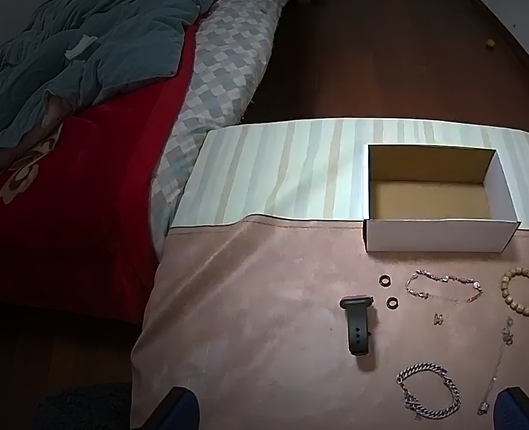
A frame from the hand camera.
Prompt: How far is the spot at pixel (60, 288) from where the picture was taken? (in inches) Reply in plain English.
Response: The spot at pixel (60, 288) sits about 26.9in away.

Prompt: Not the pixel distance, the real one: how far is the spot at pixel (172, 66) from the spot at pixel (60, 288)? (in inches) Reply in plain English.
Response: Straight line: 20.6in.

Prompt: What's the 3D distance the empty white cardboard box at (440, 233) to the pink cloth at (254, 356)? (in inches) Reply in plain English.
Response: Estimated: 10.1in.

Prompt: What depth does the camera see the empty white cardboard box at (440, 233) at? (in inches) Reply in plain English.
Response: It's 14.7in away.

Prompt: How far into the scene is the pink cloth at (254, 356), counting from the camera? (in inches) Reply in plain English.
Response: 15.2in, roughly.

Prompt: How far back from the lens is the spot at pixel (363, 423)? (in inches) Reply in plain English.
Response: It's 12.2in away.

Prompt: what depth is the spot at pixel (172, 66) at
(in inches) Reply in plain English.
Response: About 28.7in from the camera.

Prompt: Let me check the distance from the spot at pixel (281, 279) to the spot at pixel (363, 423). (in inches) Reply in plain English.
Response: It's about 7.8in.

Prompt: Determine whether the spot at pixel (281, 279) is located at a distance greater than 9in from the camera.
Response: yes

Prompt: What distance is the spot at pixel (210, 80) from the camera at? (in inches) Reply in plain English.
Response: About 28.7in.

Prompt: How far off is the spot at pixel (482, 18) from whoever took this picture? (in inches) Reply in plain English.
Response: 65.5in or so.

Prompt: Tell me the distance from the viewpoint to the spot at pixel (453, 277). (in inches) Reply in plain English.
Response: Approximately 14.9in.

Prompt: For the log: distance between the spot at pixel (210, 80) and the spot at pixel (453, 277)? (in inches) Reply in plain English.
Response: Just about 24.0in.

